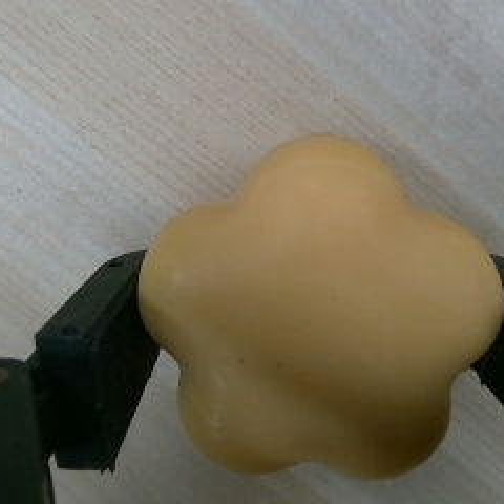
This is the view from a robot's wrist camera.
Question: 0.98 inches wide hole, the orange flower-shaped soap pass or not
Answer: No

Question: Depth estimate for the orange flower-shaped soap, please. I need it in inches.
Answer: 2.7 inches

